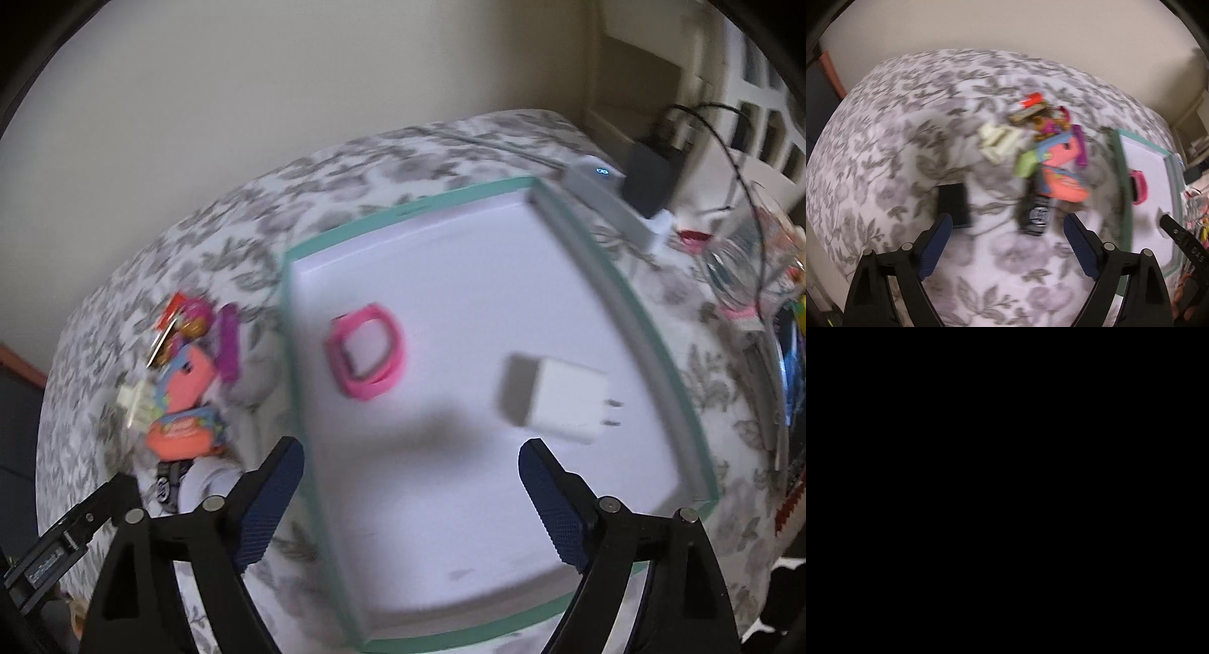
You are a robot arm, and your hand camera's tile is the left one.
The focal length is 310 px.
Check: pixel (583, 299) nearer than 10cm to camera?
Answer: no
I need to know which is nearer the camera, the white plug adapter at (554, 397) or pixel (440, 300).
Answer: the white plug adapter at (554, 397)
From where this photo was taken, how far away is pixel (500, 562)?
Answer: 14.1cm
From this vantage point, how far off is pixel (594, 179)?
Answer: 21.5cm
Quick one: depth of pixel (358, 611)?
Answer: 14.0cm
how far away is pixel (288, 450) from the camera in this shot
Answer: 9.6cm
